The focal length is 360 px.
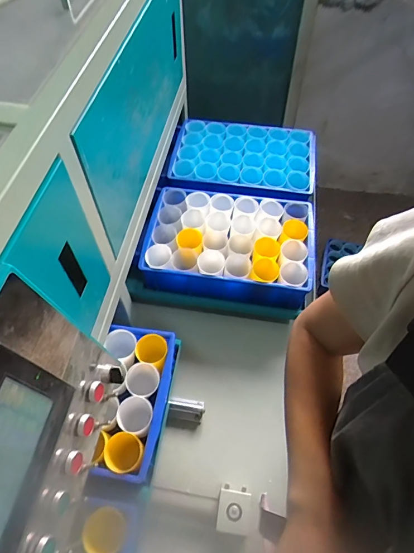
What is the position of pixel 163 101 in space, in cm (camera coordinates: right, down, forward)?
(-11.0, -43.7, 89.6)

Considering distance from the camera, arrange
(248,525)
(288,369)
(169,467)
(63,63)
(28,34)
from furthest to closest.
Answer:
(169,467) > (248,525) > (28,34) > (63,63) > (288,369)

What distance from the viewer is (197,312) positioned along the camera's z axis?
3.089 feet

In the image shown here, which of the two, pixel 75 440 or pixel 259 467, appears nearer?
pixel 75 440

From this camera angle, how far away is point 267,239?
89.1cm

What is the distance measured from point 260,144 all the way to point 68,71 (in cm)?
72.3

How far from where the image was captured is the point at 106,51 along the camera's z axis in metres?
0.51

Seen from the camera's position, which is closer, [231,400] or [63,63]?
[63,63]

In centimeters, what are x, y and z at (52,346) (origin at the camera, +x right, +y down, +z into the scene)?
(-18.4, 8.3, 42.7)

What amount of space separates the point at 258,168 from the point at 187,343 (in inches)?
20.99

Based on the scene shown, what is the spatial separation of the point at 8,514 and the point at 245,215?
75.1 cm

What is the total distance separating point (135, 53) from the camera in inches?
25.52

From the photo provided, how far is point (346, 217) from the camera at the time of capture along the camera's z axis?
2072 mm

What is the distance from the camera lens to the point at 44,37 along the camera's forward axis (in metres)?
0.56

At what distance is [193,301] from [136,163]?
354 millimetres

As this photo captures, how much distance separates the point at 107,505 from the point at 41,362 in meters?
0.33

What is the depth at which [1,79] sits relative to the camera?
1.619ft

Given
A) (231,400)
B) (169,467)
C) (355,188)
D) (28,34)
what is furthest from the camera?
(355,188)

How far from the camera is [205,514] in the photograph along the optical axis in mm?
675

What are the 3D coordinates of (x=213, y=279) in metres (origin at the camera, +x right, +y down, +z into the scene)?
(0.015, 0.006, 0.827)

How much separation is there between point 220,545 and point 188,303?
1.645 ft

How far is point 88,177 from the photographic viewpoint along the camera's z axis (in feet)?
1.80
